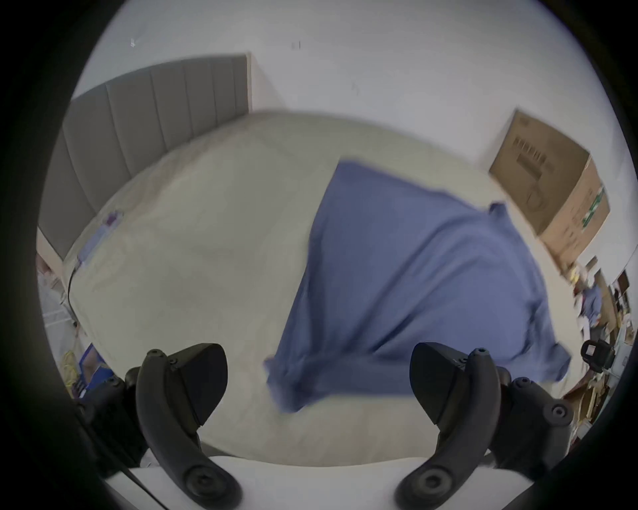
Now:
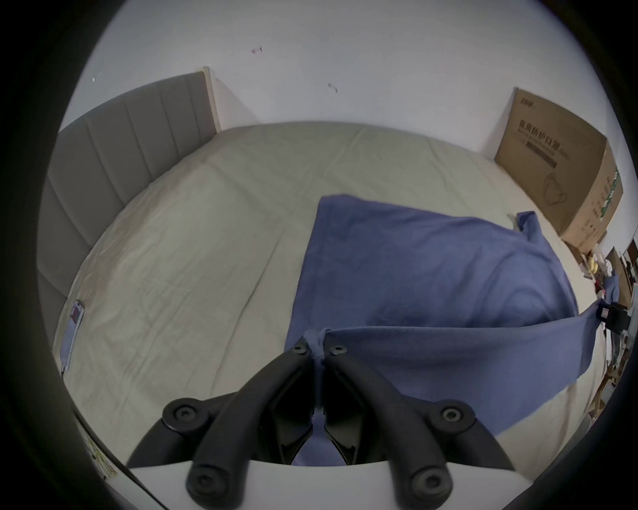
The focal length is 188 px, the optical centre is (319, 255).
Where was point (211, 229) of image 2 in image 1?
[261, 166]
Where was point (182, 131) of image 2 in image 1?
[223, 102]
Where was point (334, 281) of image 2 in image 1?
[347, 197]
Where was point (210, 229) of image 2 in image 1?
[260, 165]
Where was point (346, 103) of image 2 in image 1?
[365, 104]
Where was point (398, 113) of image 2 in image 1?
[407, 119]
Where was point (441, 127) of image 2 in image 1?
[443, 136]
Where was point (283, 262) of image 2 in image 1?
[315, 186]
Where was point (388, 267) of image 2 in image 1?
[381, 198]
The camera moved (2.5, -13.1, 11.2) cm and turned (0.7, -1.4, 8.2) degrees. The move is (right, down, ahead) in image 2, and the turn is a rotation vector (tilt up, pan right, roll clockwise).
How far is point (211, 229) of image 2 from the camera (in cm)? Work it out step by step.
Match in image 1: (261, 166)
Lens distortion: too large to triangulate
Depth ≈ 26.2 cm
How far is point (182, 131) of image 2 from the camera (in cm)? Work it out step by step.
Match in image 1: (223, 102)
Lens distortion: too large to triangulate
Depth ≈ 50.9 cm
